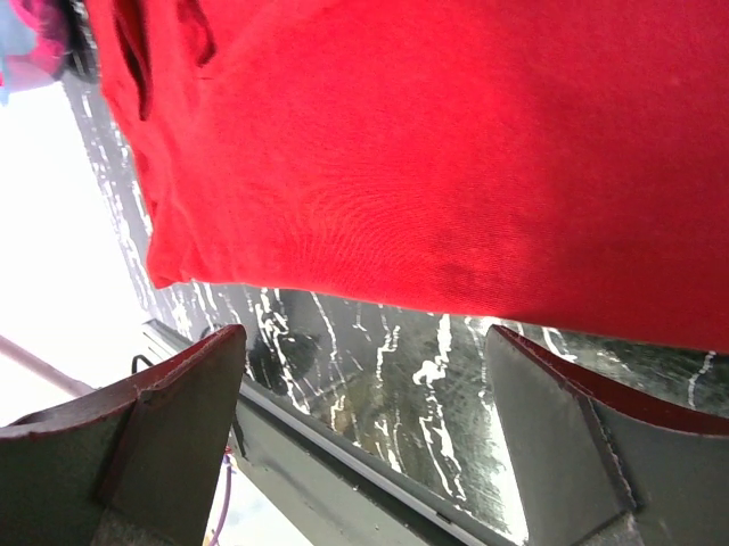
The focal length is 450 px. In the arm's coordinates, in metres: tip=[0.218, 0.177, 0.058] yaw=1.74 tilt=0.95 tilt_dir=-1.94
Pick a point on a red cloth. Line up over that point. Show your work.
Red cloth: pixel (517, 158)
Going straight down, the gripper lands at: (445, 298)
Offset right in the picture: about 0.023 m
Offset up in the picture: about 0.056 m
Picture right, in the arm's axes = (cos(yaw), sin(yaw)) = (cos(1.74), sin(1.74)) = (-0.168, 0.986)
Picture up, in the arm's axes = (-sin(yaw), cos(yaw)) = (-0.986, -0.168)
Move = offset right * picture right + offset up * picture up = 0.023 * (-0.168, 0.986) + 0.056 * (-0.986, -0.168) = (-0.059, 0.013) m
New position = tip + move = (0.218, 0.177) + (-0.059, 0.013) = (0.159, 0.190) m
Length of the move = sqrt((-0.059)^2 + 0.013^2) = 0.060 m
Lined up to begin with (within 0.02 m)? 0.060 >= 0.02, so no
